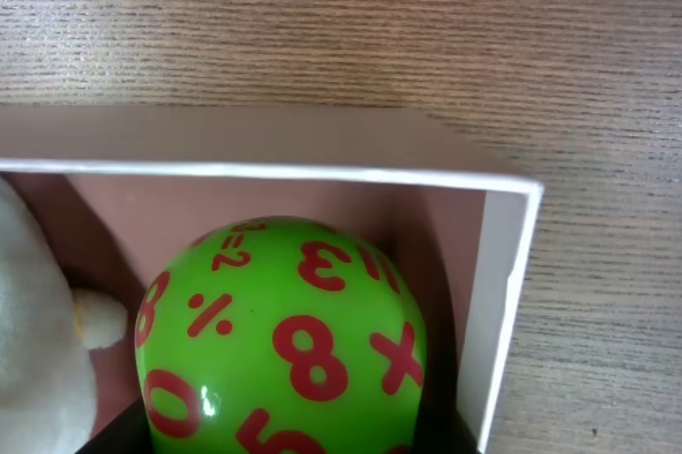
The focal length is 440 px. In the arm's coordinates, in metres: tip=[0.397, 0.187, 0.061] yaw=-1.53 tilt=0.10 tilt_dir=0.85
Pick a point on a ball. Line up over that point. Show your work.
Ball: pixel (282, 338)
Going straight down, the gripper lands at: (303, 268)
Offset right in the picture ≈ 0.001 m
Offset up in the picture ≈ 0.028 m, after correcting for the viewing angle (in raw pixels, the point is below the landing spot)
Picture right, in the arm's axes = (cos(yaw), sin(yaw)) = (cos(-1.53), sin(-1.53)) = (0.041, -0.999)
Picture up, in the arm's axes = (-sin(yaw), cos(yaw)) = (0.999, 0.041)
Move = offset right · picture right + offset up · picture up = 0.001 · (0.041, -0.999) + 0.028 · (0.999, 0.041) = (0.028, 0.000) m
New position = tip + move = (0.397, 0.187) + (0.028, 0.000) = (0.425, 0.187) m
Distance to move = √(0.028² + 0.000²) = 0.028 m
Already lined up (within 0.02 m)? 0.028 ≥ 0.02, so no
